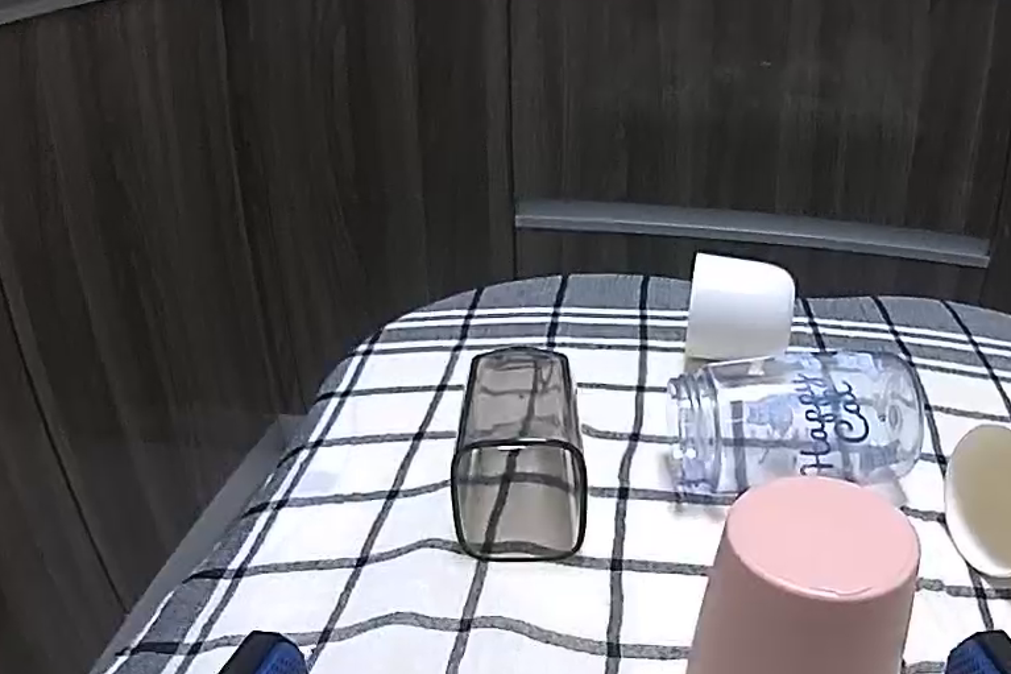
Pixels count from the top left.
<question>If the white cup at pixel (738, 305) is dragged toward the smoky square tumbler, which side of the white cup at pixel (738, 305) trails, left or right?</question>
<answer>Right.</answer>
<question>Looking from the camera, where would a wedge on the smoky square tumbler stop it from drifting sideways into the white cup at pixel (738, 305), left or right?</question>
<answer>Right.</answer>
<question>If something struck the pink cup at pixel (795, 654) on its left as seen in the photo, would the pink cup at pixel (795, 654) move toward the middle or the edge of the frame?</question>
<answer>The edge.</answer>
